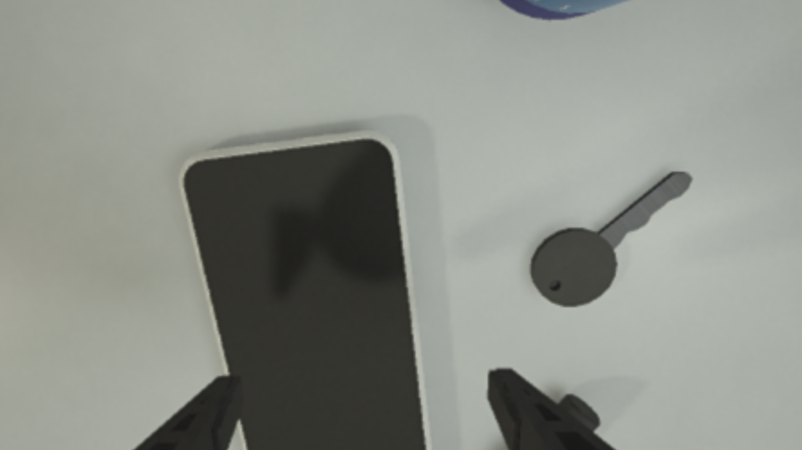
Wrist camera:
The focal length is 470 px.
Looking at the wrist camera feed, what's the up/down separation between the spot at x=255, y=203 and the gripper's pointing line?
About 1.7 in up.

How far should I advance the hand so its fingertips are level with the spot at x=315, y=87?
Looks like 1.6 in.

Tell me if the key at x=595, y=252 is further right than the fingers. Return a boolean.
true

how far should the hand go to the side and up or down to be in front of the phone at x=317, y=318
0.6 in to the left and 0.1 in up should do it.

L/R offset to the spot at x=255, y=203 from the tips?
Close to 1.3 in to the left.

